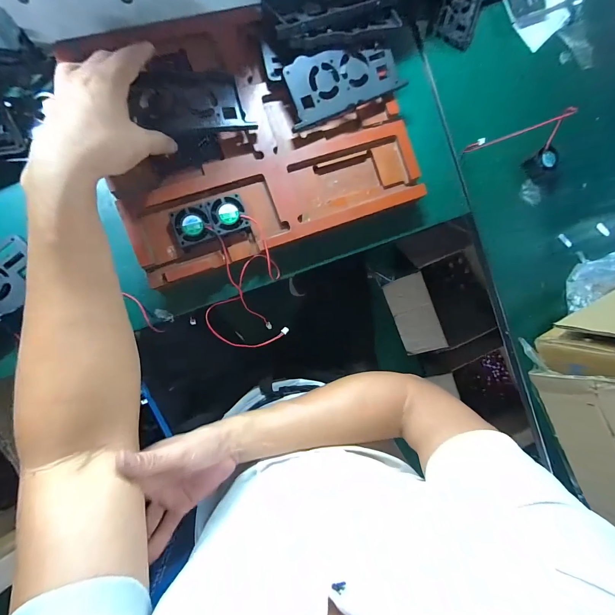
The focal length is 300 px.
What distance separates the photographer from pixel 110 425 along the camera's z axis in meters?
0.26

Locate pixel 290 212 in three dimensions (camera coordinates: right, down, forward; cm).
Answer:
(-2.0, -11.1, 35.3)

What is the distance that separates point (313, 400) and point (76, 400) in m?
0.23

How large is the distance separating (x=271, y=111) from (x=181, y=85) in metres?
0.10

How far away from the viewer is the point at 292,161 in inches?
13.97

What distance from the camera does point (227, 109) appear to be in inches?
13.05

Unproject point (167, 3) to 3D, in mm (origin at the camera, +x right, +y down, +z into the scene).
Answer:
(-147, -319, 316)

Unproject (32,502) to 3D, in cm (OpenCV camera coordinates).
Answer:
(-19.6, 13.9, 21.4)

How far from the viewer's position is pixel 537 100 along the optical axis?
18.59 inches

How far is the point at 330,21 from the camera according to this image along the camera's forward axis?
33.1cm

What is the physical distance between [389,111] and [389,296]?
2.509ft

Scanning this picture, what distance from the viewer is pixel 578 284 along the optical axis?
17.70 inches

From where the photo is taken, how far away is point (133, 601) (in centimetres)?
20.3

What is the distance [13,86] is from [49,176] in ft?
0.74

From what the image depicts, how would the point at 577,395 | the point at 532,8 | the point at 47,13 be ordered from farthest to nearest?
1. the point at 532,8
2. the point at 577,395
3. the point at 47,13

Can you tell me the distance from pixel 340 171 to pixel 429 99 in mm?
173

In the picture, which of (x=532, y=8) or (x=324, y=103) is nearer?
(x=324, y=103)

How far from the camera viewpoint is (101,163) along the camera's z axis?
0.787 feet

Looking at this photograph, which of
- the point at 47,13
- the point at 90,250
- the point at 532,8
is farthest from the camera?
the point at 532,8

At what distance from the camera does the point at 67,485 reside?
0.22 metres

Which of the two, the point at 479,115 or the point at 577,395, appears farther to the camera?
the point at 479,115

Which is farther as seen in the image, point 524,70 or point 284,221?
point 524,70

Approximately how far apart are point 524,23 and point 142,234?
600 millimetres
